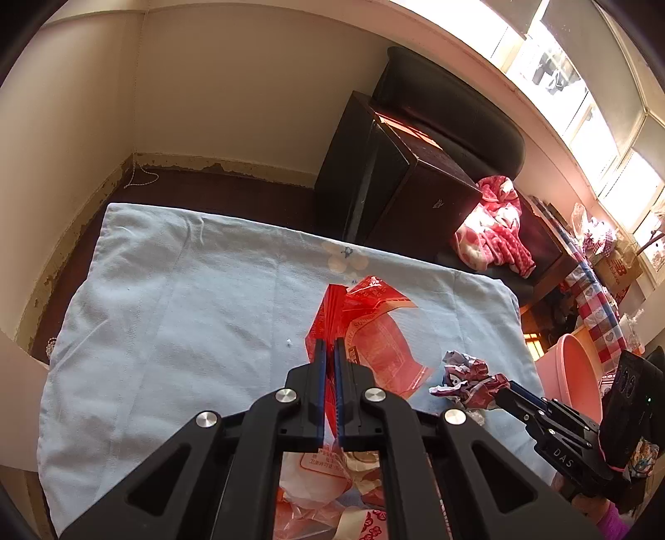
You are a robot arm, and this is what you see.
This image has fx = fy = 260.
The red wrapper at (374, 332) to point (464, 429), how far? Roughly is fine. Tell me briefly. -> About 0.10 metres.
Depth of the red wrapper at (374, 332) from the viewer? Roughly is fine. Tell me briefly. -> The depth is 0.16 metres.
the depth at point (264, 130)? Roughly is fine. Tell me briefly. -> I'd say 0.94 metres.
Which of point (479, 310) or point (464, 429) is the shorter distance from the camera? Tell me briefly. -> It looks like point (464, 429) is nearer.
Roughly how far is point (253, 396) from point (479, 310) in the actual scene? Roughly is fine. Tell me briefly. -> Best guess: 0.29 metres.
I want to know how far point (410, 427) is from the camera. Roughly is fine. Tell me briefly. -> About 0.06 metres from the camera.
